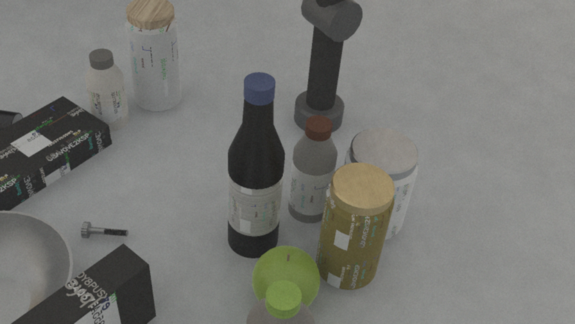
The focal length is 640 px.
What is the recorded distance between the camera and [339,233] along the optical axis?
25.61 inches

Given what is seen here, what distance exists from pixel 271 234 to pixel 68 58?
0.49 meters

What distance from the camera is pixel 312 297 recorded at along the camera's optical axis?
0.66 m

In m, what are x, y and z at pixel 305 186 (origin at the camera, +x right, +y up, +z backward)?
(0.021, -0.028, -0.740)

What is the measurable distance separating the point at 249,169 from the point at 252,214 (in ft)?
0.21

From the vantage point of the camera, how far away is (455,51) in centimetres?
108.7

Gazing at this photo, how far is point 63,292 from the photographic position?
0.58 m

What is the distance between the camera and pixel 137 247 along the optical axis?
739 mm

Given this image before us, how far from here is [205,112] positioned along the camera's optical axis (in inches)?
36.42

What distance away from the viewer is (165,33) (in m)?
0.83

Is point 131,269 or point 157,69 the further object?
point 157,69

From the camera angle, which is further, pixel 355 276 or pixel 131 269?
pixel 355 276

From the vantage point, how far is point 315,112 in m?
0.89

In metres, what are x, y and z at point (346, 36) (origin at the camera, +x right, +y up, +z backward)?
(0.075, 0.158, -0.806)

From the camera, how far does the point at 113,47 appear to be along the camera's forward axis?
40.46 inches

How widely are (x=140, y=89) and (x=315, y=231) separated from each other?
32.5 cm

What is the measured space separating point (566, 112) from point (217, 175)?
55.1cm

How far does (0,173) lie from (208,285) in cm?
29.1

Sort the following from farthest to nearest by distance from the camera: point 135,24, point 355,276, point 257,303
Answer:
point 135,24 → point 355,276 → point 257,303

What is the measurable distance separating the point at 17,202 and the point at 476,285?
1.818 feet

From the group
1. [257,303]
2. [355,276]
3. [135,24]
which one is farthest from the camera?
[135,24]

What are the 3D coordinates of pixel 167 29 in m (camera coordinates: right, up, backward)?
(-0.158, 0.174, -0.832)

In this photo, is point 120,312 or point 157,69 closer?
point 120,312
